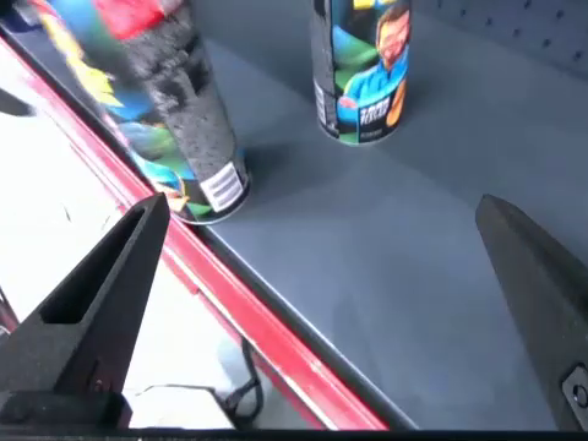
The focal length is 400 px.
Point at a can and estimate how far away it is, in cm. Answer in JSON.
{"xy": [360, 28], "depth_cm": 23.0}
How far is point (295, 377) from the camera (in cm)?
23.4
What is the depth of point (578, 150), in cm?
27.4
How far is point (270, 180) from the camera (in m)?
0.292
